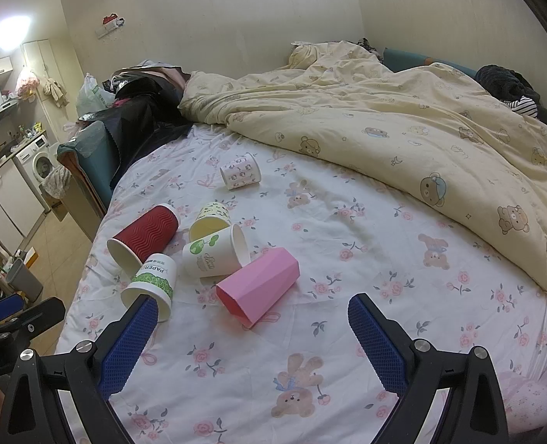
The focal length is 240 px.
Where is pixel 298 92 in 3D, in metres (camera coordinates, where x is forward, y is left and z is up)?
(0.752, -0.096, 0.457)

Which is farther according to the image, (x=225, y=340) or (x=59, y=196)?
(x=59, y=196)

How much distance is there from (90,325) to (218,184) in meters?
0.39

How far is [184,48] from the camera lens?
1.16 m

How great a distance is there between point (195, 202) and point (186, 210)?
2.8cm

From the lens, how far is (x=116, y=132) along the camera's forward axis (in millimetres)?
577

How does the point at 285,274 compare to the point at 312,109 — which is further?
the point at 312,109

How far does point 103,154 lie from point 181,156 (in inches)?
9.54

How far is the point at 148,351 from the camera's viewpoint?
0.25 metres

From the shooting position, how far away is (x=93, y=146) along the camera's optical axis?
1.614ft

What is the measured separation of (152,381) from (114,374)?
0.739ft

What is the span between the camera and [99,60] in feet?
3.41

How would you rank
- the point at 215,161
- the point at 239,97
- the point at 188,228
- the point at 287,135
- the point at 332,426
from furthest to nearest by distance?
the point at 239,97 → the point at 215,161 → the point at 287,135 → the point at 188,228 → the point at 332,426

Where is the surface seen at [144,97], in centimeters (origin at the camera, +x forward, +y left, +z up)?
(87.6, 57.9, 58.5)

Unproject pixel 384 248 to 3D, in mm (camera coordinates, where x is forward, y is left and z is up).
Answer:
(322, -164, -38)

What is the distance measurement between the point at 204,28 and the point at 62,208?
1.35 m

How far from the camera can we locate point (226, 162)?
1.945 ft

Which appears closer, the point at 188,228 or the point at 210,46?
the point at 188,228

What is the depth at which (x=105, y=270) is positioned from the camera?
35.5 cm

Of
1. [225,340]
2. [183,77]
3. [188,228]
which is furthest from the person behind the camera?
[183,77]

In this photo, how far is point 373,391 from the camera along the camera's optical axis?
184 mm

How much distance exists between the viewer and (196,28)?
109.8 centimetres

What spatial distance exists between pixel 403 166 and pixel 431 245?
145 millimetres
